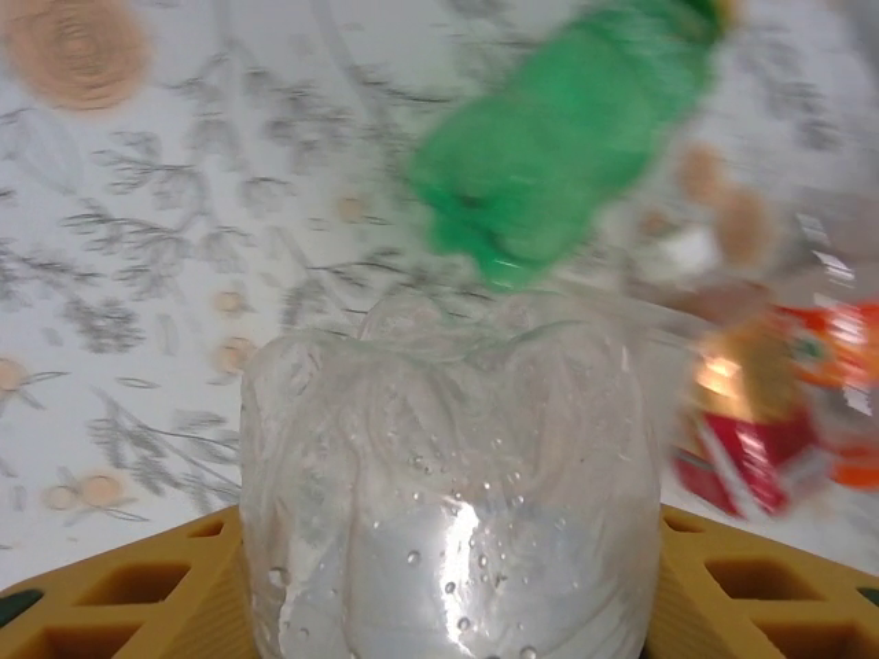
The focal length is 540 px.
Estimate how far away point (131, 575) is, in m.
0.07
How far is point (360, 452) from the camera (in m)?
0.06
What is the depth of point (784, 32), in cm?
27.2
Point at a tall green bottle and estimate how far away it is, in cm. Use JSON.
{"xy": [517, 172], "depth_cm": 15.7}
